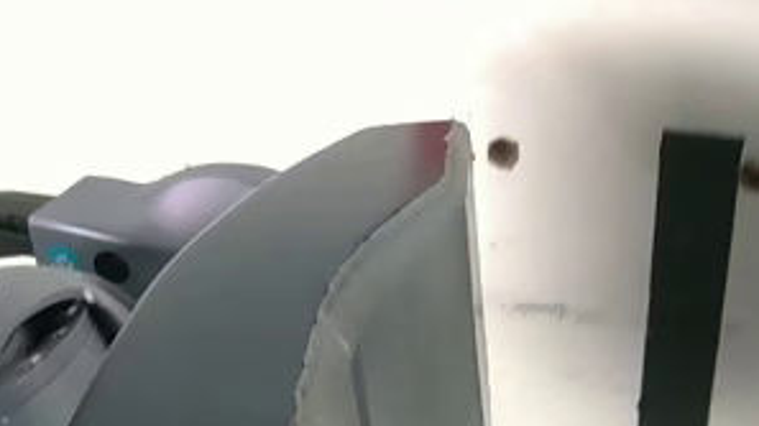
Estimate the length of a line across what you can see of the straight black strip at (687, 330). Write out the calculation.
Actual size ≈ 1.9 cm
Edges: (648, 326), (719, 334)
Size in pixels = sqrt((719 - 648)^2 + (334 - 326)^2) = 71 px
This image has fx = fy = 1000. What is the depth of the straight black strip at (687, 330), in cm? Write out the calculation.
Distance from the camera = focal length * actual size / size in pixels = 1000 * 1.9 / 71 = 26.8 cm
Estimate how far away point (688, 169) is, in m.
0.253
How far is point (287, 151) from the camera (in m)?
0.281
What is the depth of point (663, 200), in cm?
25.9
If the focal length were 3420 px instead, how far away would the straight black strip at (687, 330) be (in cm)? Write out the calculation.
Distance from the camera = focal length * actual size / size in pixels = 3420 * 1.9 / 71 = 91.5 cm
